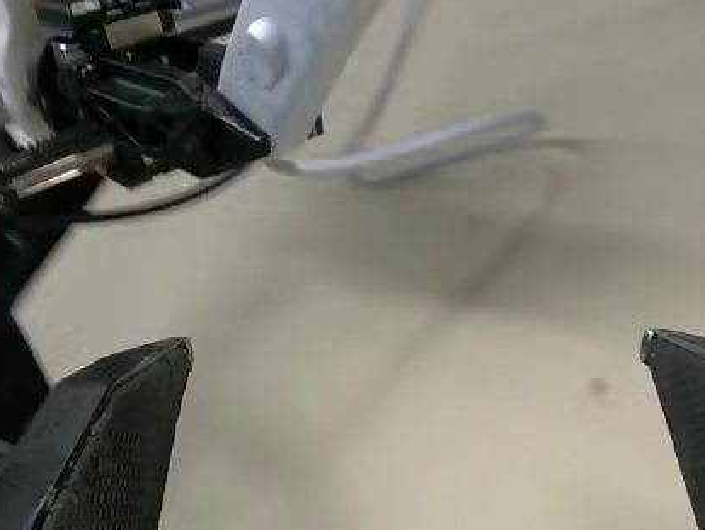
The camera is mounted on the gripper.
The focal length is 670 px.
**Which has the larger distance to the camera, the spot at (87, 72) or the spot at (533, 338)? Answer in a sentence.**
Seen from the camera, of the spot at (87, 72) and the spot at (533, 338) the further one is the spot at (533, 338).

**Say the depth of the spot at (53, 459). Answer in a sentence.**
The z-distance from the camera to the spot at (53, 459) is 2.5 inches.

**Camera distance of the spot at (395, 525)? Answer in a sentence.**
From the lens, the spot at (395, 525) is about 9.1 inches away.

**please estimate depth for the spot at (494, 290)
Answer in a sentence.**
The z-distance from the camera to the spot at (494, 290) is 10.5 inches.

